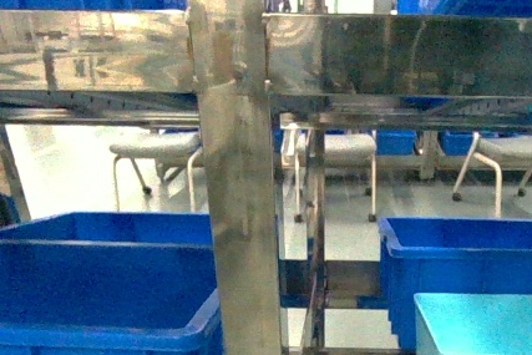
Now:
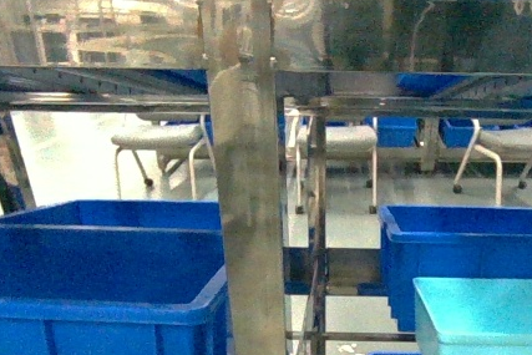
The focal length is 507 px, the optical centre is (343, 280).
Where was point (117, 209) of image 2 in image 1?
[113, 222]
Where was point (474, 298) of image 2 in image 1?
[476, 315]
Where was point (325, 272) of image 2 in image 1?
[324, 285]
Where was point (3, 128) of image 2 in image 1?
out of view
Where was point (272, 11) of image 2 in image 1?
[267, 32]
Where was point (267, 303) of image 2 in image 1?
[262, 333]
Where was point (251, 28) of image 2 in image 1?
[244, 45]
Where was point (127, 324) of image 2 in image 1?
[118, 350]
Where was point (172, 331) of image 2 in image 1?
out of view
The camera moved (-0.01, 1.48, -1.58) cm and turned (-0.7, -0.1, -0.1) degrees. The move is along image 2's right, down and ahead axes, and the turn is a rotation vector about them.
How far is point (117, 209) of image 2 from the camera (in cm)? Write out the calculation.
Match in image 1: (113, 222)
Lens distortion: small
Corrected for the turn = (113, 222) rotated by (0.7, 0.1, 0.1) degrees = (114, 215)
Disparity in y = 215 - 209 = 6 px, too small to triangulate
Estimated depth: about 110.5 cm
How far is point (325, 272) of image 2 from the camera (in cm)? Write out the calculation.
Match in image 1: (324, 285)
Lens distortion: small
Corrected for the turn = (324, 285) rotated by (0.7, 0.1, 0.1) degrees = (325, 279)
Disparity in y = 279 - 272 = 7 px, too small to triangulate
Estimated depth: about 114.7 cm
